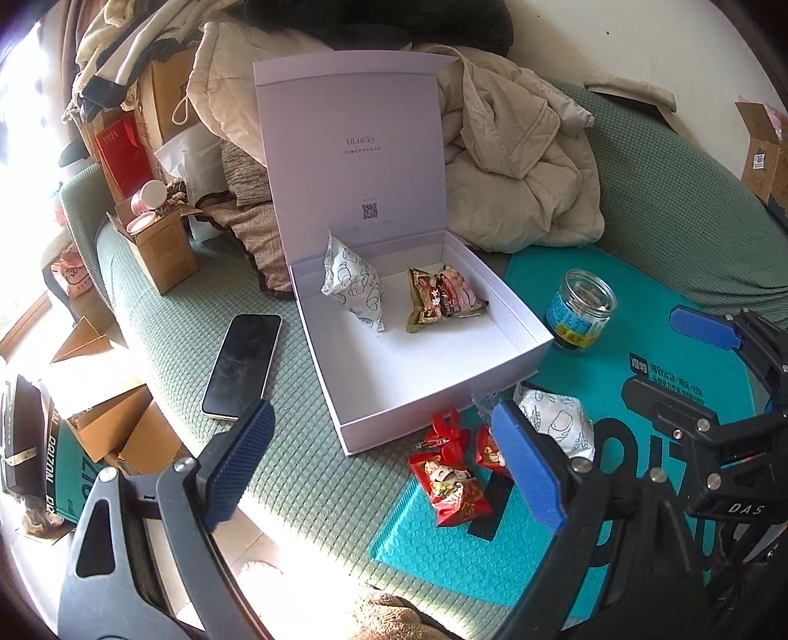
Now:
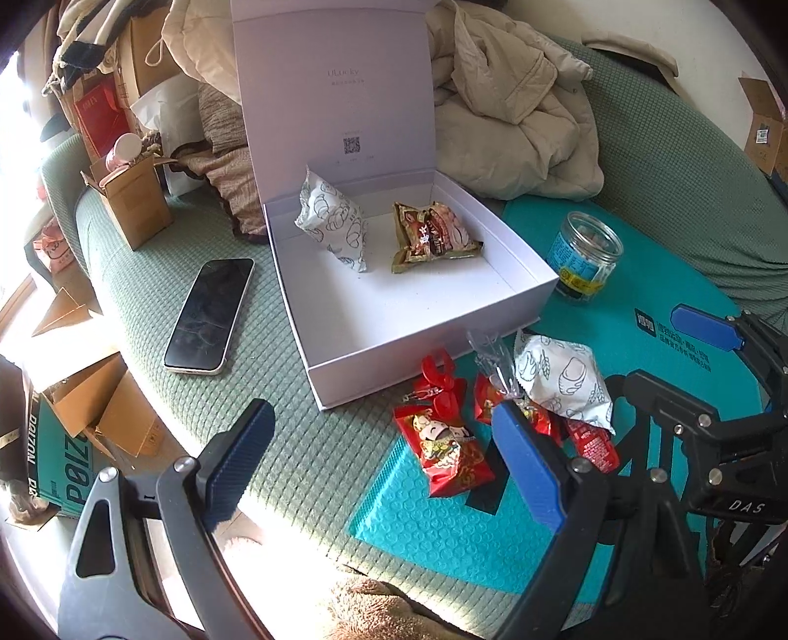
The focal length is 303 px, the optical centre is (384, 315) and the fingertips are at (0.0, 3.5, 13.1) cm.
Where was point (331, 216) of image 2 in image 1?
[353, 283]
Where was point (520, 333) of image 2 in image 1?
[519, 386]
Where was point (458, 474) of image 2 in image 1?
[461, 508]
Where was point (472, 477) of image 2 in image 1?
[472, 510]
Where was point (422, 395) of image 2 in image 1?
[432, 444]
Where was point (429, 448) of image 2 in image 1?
[437, 488]
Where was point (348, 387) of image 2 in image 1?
[371, 437]
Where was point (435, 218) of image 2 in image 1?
[445, 283]
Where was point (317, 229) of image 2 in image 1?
[340, 294]
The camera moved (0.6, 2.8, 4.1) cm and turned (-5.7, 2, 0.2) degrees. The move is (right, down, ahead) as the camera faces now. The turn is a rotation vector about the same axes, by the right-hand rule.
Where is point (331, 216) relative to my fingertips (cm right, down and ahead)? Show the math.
In image 1: (353, 283)
Lens distortion: too large to triangulate
Depth ~ 27.4 cm
Right of the camera ~ -5.0 cm
Down from the camera ~ -9.5 cm
Offset = (right, down, depth) - fingertips = (-5.0, -9.5, 27.4) - (0.0, 3.5, 13.1) = (-5.0, -13.0, 14.3) cm
Between the fingers? no
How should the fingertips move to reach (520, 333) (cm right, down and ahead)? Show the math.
In image 1: (519, 386)
Lens distortion: too large to triangulate
Depth ~ 26.0 cm
Right of the camera ~ 12.5 cm
Down from the camera ~ 1.6 cm
Offset = (right, down, depth) - fingertips = (12.5, 1.6, 26.0) - (0.0, 3.5, 13.1) = (12.5, -1.9, 12.9) cm
Between the fingers? no
